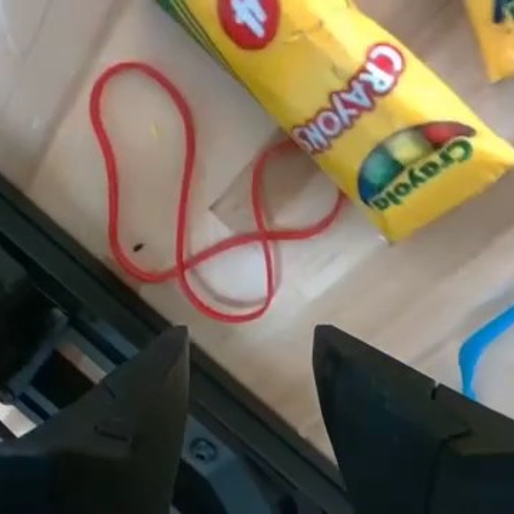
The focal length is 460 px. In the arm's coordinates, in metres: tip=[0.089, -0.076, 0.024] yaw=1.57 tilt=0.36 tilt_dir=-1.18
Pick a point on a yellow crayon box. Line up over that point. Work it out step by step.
Yellow crayon box: at (377, 122)
Spot straight below the gripper: (286, 268)
Error right in the image ≈ 0.020 m
Error up in the image ≈ 0.048 m
Image right, in the arm's axes = (cos(yaw), sin(yaw)) = (cos(1.57), sin(1.57)) = (0.001, 1.000)
Image up, in the arm's axes = (-sin(yaw), cos(yaw)) = (-1.000, 0.001)
Move = error right · image right + error up · image up = 0.020 · (0.001, 1.000) + 0.048 · (-1.000, 0.001) = (-0.048, 0.020) m
New position = tip + move = (0.089, -0.076) + (-0.048, 0.020) = (0.041, -0.056) m
Length of the move = √((-0.048)² + 0.020²) = 0.052 m
Lined up already (within 0.02 m)? 0.052 ≥ 0.02, so no
